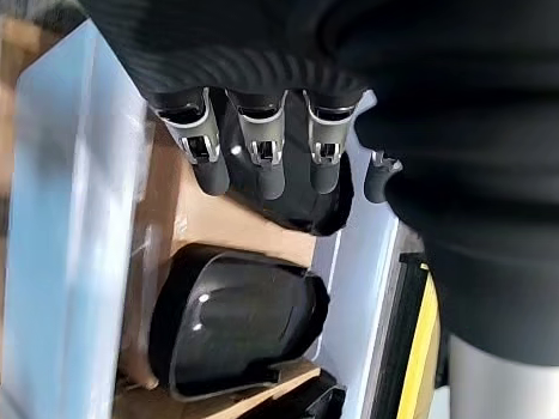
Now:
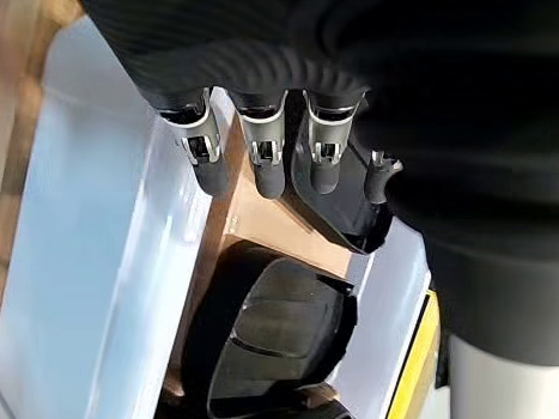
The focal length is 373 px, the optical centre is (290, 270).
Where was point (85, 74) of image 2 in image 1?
[44, 114]
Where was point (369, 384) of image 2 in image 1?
[351, 359]
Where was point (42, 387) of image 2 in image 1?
[43, 387]
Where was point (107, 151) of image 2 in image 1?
[67, 178]
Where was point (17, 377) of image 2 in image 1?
[23, 383]
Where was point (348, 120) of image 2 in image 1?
on the gripper
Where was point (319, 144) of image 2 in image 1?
on the gripper
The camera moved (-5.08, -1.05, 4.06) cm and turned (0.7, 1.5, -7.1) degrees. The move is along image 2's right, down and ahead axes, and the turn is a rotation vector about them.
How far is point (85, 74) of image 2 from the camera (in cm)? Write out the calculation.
Match in image 1: (44, 114)
Lens distortion: small
Corrected for the turn = (44, 114) rotated by (-0.7, -1.5, 7.1) degrees = (53, 87)
Disparity in x = 53 - 85 = -32 px
Pixels from centre = 53 - 290 = -237 px
Depth = (focal length * move right - pixels from centre * move ahead) / disparity = (373 * (-5.08) - (-237) * 4.06) / (-32) = (-1894.84 - (-962.22)) / (-32) = -932.62 / (-32) = 29.1 cm
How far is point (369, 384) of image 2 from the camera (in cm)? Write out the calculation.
Match in image 1: (351, 359)
Lens distortion: small
Corrected for the turn = (351, 359) rotated by (-0.7, -1.5, 7.1) degrees = (329, 370)
Disparity in x = 329 - 369 = -40 px
Pixels from centre = 329 - 290 = 39 px
Depth = (focal length * move right - pixels from centre * move ahead) / disparity = (373 * (-5.08) - 39 * 4.06) / (-40) = (-1894.84 - 158.34) / (-40) = -2053.18 / (-40) = 51.3 cm
